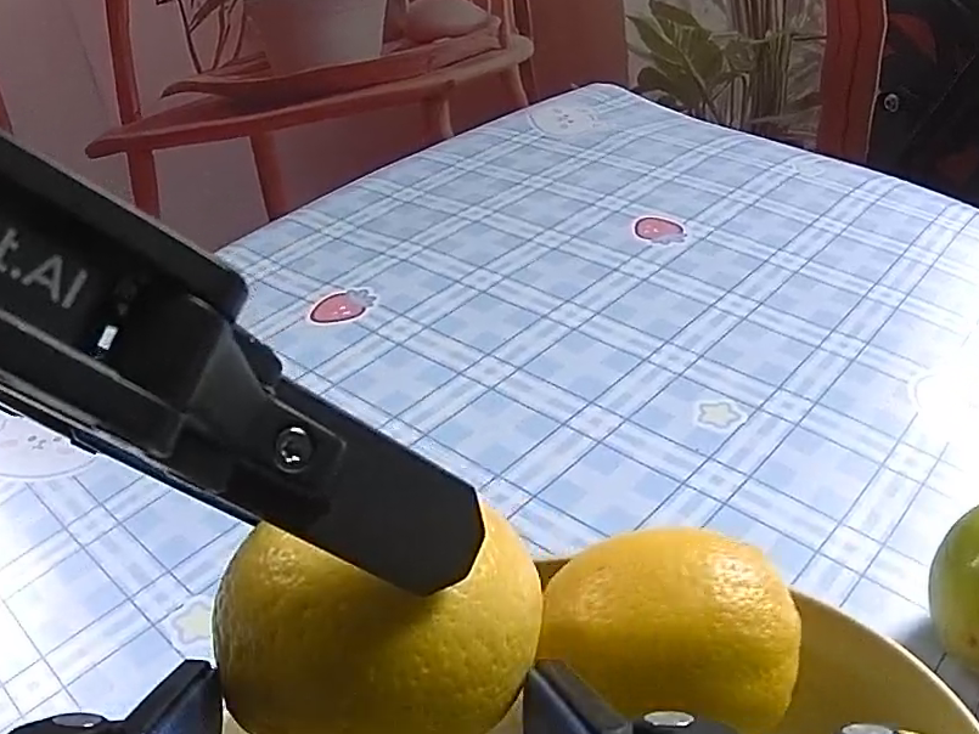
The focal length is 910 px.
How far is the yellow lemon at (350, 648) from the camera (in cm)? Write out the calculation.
True size ≈ 4.8 cm
Edges: (217, 661), (538, 632)
Size in the image = sqrt((538 - 217)^2 + (661 - 632)^2) = 322 px
Depth = focal length * true size / size in the image = 910 * 4.8 / 322 = 13.6 cm
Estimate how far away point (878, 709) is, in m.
0.18
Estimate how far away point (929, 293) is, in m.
0.34
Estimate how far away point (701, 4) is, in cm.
87.2
